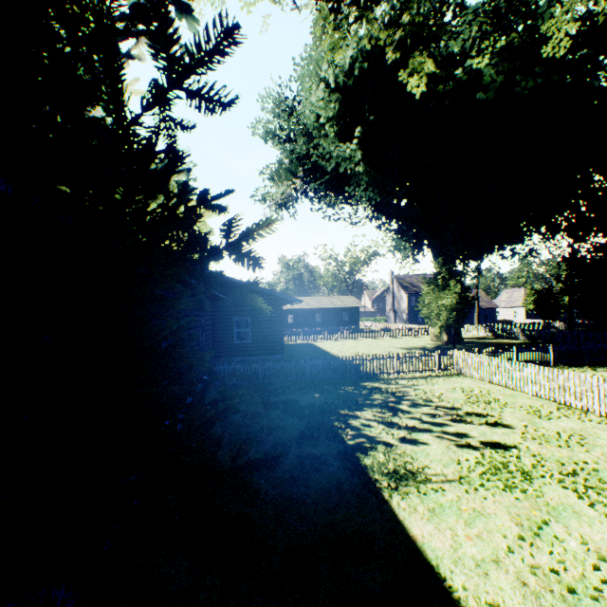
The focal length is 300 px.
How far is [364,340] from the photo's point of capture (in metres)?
37.3

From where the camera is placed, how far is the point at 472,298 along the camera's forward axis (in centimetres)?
2216

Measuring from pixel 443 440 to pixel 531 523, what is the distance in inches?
133

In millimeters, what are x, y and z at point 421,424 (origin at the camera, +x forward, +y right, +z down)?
(9828, 3824, 3916)

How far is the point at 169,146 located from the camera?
163 centimetres

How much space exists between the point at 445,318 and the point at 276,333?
12376mm

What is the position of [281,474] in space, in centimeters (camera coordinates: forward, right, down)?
(702, -52, 396)

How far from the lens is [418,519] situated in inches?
212

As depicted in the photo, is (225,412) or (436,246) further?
(436,246)

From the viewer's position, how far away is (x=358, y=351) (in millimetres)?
28031

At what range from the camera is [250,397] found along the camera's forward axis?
13.6 metres

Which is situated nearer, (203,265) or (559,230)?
(203,265)

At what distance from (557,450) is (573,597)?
4.97m

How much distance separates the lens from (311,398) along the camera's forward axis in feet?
43.2

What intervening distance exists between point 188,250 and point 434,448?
8.37 m

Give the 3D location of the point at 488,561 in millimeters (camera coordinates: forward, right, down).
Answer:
(4449, 2718, 3775)

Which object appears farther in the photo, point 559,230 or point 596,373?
point 559,230

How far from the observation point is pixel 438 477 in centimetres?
669

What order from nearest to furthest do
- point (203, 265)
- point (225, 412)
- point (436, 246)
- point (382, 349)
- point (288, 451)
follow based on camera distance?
1. point (203, 265)
2. point (225, 412)
3. point (288, 451)
4. point (382, 349)
5. point (436, 246)

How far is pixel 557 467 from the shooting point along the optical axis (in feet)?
22.5

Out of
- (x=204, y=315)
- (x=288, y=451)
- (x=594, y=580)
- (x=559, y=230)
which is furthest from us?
(x=559, y=230)

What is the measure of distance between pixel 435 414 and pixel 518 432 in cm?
241

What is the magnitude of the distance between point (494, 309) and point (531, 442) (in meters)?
66.2
